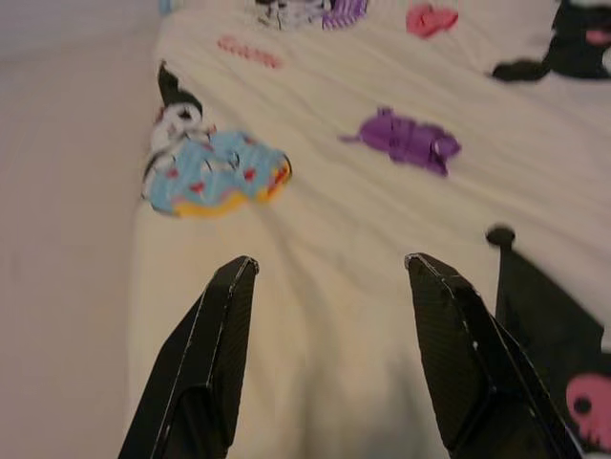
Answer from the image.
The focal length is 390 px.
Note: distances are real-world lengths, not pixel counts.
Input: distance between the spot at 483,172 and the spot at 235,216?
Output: 0.219 m
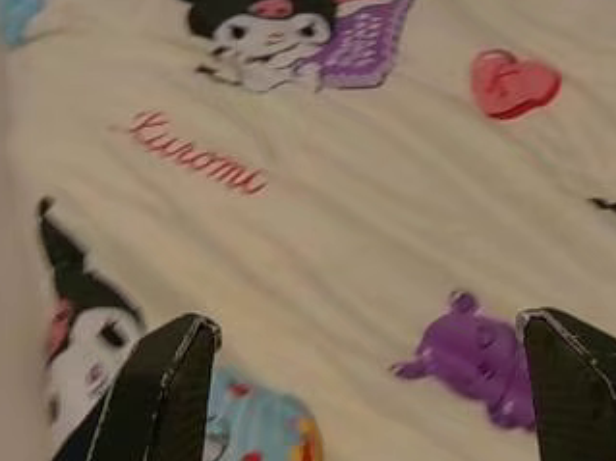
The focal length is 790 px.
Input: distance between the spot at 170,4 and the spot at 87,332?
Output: 0.401 m
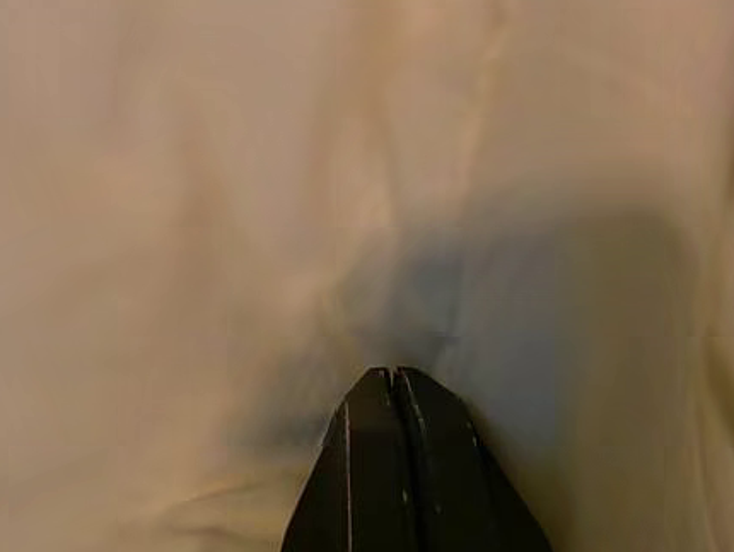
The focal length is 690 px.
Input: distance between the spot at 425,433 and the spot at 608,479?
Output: 0.022 m
